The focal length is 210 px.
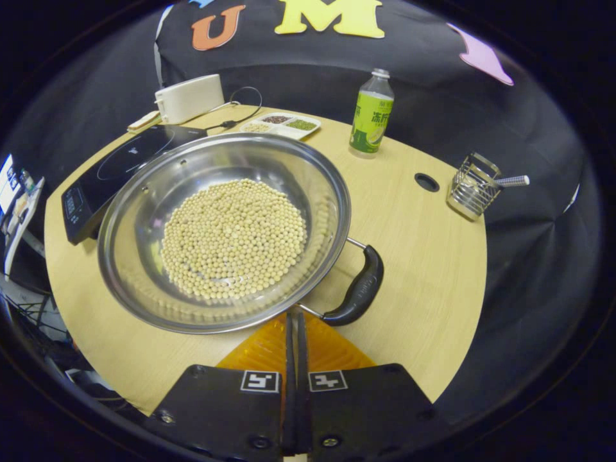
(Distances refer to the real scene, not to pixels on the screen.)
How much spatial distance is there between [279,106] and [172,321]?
0.78m

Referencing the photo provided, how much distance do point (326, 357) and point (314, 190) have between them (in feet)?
0.56

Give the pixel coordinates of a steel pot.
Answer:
[187,192]

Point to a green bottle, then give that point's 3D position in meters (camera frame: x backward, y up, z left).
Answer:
(371, 115), at (-0.290, 0.223, -0.113)

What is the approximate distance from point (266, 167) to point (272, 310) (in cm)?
18.9

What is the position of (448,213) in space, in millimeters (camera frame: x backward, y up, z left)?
(-294, 34, -243)

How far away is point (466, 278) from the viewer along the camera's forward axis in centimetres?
21.6

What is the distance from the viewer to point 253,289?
0.18 meters

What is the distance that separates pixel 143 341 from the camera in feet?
0.47

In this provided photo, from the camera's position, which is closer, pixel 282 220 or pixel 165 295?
pixel 165 295

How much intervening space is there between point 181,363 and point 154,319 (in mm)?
89

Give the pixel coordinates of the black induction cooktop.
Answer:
(117, 167)

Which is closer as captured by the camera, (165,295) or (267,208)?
(165,295)

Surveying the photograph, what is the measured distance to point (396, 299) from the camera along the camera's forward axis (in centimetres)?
20.1

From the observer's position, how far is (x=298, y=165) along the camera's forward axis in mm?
218

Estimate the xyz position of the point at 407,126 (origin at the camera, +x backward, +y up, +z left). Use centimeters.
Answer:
(-48.2, 34.9, -30.0)

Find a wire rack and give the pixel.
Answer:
[476,186]

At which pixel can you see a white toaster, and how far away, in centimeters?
(189, 97), 42.4 centimeters

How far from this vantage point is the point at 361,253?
23.8 cm

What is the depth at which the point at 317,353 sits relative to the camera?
91 millimetres

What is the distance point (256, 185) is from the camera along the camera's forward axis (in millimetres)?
243

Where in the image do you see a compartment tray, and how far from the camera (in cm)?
(281,125), 41.7 cm

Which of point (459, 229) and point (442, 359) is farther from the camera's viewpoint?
point (459, 229)
